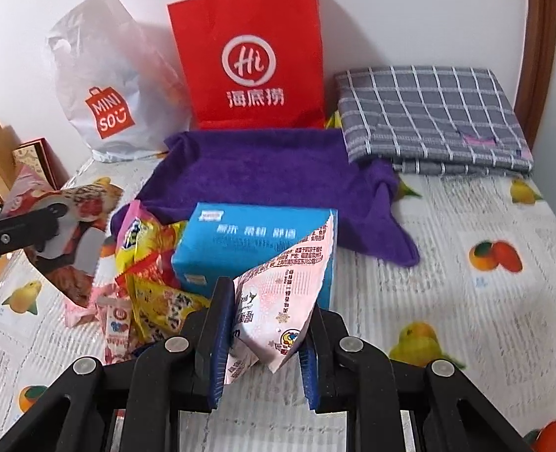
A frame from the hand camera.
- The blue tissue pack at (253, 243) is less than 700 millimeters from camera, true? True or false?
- True.
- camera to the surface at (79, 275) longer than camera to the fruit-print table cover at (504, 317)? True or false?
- False.
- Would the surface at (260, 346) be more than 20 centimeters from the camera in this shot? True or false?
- False.
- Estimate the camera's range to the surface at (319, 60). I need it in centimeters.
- Approximately 40.6 centimeters.
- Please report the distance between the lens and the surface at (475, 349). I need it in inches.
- Approximately 9.1 inches.
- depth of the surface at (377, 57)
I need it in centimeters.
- Approximately 49.0 centimeters.
